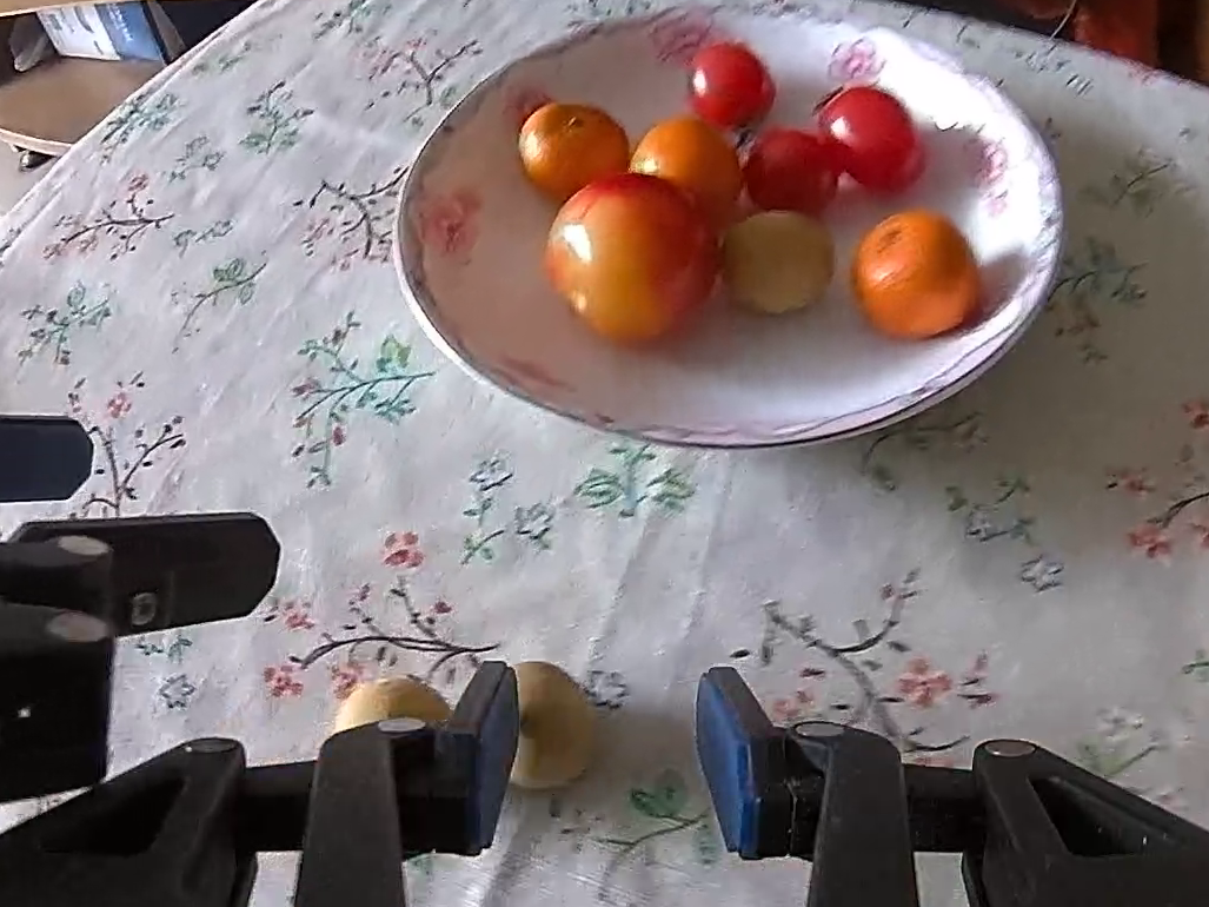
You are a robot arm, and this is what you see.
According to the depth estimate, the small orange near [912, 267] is 197 millimeters from the camera.
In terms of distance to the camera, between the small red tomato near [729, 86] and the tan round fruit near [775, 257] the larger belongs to the small red tomato.
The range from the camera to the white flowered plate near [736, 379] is 220 millimeters.
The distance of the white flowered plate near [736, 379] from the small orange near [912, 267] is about 53 millimeters.
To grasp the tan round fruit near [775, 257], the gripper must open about 30 millimeters.
